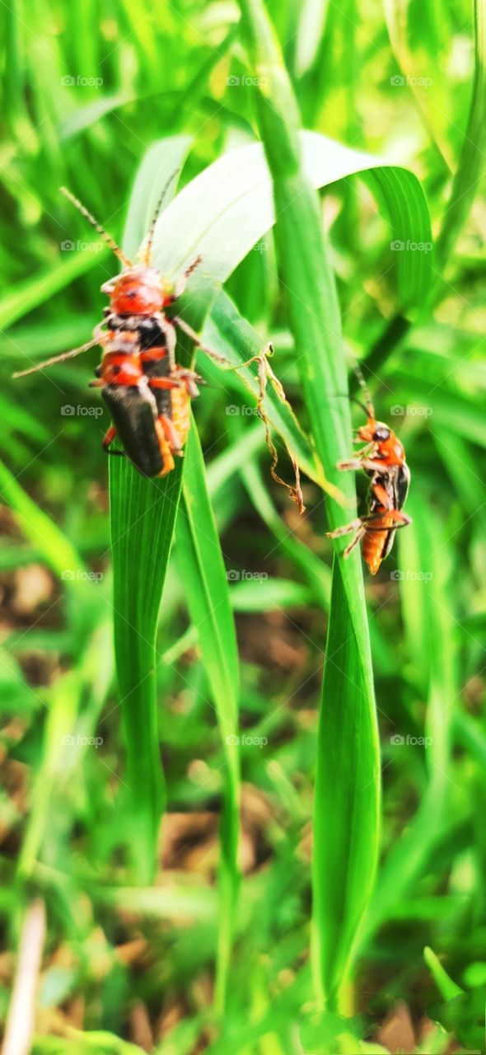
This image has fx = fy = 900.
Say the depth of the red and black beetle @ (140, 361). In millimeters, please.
Along the camera's viewing axis, the red and black beetle @ (140, 361) is 63 millimeters out.

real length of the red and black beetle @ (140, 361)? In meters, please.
The span of the red and black beetle @ (140, 361) along its longest direction is 0.02 meters.

